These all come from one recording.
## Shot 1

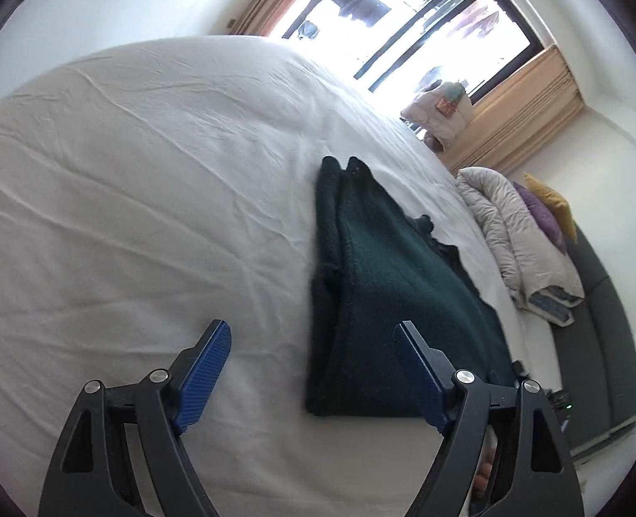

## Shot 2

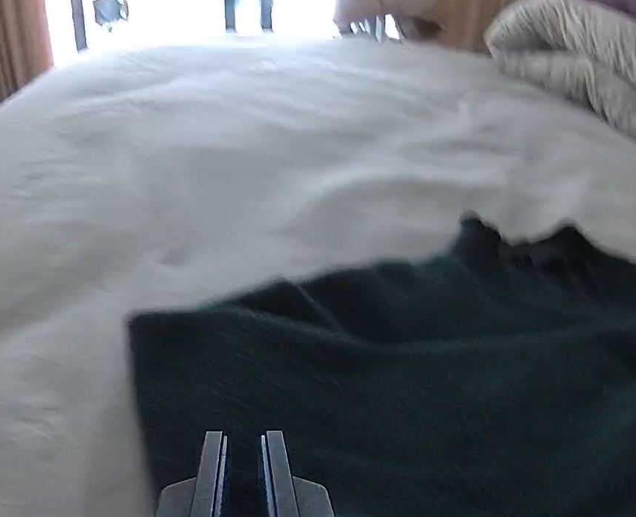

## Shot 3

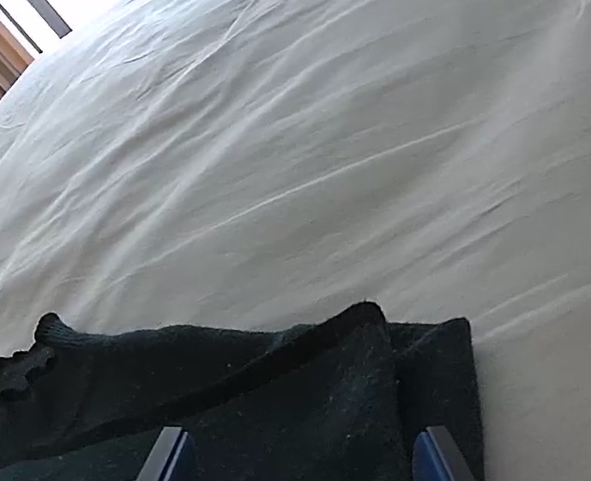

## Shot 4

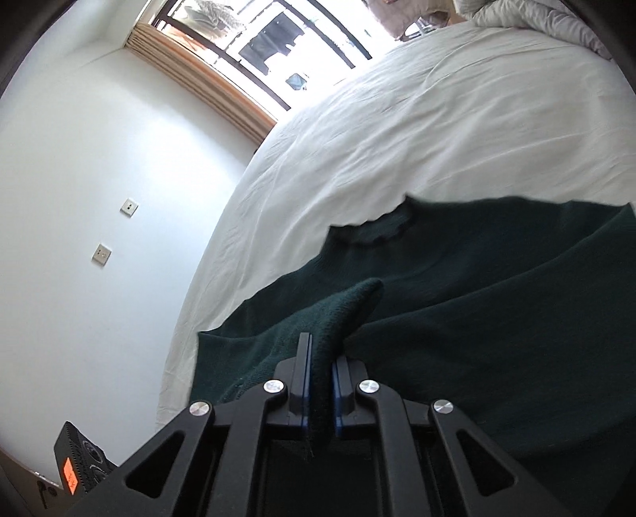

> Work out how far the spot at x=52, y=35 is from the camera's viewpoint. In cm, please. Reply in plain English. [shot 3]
The spot at x=52, y=35 sits 237.1 centimetres from the camera.
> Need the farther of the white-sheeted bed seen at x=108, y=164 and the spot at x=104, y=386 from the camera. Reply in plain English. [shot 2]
Looking at the white-sheeted bed seen at x=108, y=164 and the spot at x=104, y=386, the one further back is the white-sheeted bed seen at x=108, y=164.
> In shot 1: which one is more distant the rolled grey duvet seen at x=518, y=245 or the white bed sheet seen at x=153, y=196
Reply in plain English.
Depth comparison of the rolled grey duvet seen at x=518, y=245 and the white bed sheet seen at x=153, y=196: the farther is the rolled grey duvet.
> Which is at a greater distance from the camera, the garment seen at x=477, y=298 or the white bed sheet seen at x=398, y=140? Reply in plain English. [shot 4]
Ranking the garment seen at x=477, y=298 and the white bed sheet seen at x=398, y=140 by depth, the farther comes out as the white bed sheet.
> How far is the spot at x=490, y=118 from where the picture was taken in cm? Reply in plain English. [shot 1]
The range from the camera to the spot at x=490, y=118 is 183.9 centimetres.
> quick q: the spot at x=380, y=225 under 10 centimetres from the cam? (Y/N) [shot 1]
N
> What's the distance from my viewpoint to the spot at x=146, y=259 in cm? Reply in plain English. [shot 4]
The depth of the spot at x=146, y=259 is 119.3 centimetres.
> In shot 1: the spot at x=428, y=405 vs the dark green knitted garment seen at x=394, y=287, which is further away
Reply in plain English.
Between the spot at x=428, y=405 and the dark green knitted garment seen at x=394, y=287, the object deeper in the scene is the dark green knitted garment seen at x=394, y=287.
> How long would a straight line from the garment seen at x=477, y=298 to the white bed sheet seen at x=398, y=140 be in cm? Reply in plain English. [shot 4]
The segment joining the garment seen at x=477, y=298 and the white bed sheet seen at x=398, y=140 has a length of 30.1 centimetres.
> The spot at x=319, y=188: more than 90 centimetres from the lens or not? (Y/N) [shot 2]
N
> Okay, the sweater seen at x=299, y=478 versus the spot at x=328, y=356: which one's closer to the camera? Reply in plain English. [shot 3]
The nearer to the camera, of the sweater seen at x=299, y=478 and the spot at x=328, y=356, is the sweater seen at x=299, y=478.
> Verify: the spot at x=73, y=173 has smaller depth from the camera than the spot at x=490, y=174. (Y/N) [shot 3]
N
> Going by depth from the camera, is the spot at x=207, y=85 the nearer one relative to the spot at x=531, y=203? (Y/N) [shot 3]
N
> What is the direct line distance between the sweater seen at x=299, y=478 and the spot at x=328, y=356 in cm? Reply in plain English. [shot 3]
The sweater seen at x=299, y=478 and the spot at x=328, y=356 sit about 5.0 centimetres from each other.
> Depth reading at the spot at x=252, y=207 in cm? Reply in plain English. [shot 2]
The camera sees the spot at x=252, y=207 at a depth of 33.7 centimetres.
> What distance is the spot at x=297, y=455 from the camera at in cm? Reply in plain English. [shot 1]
The camera depth at the spot at x=297, y=455 is 11.0 centimetres.
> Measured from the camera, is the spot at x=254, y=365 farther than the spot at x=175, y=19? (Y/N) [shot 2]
N
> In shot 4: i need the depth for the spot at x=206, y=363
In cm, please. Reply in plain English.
The distance from the camera to the spot at x=206, y=363 comes out to 31.5 centimetres.
